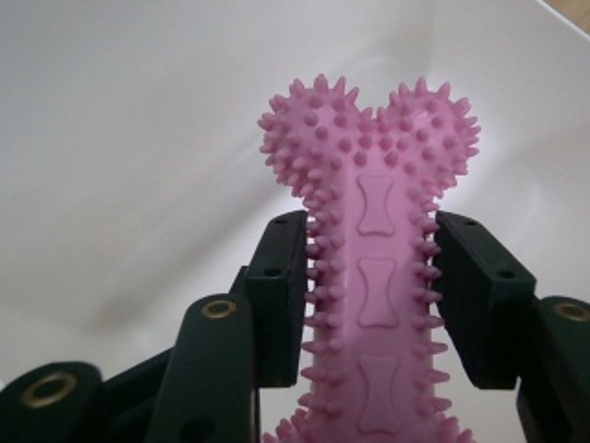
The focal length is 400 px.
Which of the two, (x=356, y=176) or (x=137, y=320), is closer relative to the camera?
(x=356, y=176)

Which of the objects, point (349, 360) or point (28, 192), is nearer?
point (349, 360)

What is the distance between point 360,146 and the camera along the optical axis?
0.299 feet

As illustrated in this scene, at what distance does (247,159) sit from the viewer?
235 mm

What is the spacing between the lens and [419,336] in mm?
76

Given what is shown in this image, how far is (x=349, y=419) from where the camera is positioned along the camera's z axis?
7.0 centimetres

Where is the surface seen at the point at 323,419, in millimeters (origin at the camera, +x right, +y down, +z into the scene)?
(5, 36, 72)

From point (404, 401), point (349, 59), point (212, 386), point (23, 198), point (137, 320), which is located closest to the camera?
point (212, 386)

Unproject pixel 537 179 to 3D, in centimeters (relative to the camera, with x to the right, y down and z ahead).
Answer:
(14.3, -2.5, 22.3)

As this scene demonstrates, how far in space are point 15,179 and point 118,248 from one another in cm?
6.9

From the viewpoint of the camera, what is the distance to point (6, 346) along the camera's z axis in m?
0.146

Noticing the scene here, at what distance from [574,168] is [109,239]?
0.804 feet

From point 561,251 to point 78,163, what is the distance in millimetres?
248

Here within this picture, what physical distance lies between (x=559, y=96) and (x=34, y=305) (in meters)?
0.258

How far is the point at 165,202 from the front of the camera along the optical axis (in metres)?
0.219

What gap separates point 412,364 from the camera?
0.074 m

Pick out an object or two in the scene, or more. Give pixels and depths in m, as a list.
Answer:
- pink spiked bone toy (369,268): 0.080 m

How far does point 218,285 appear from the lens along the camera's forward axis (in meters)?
0.222
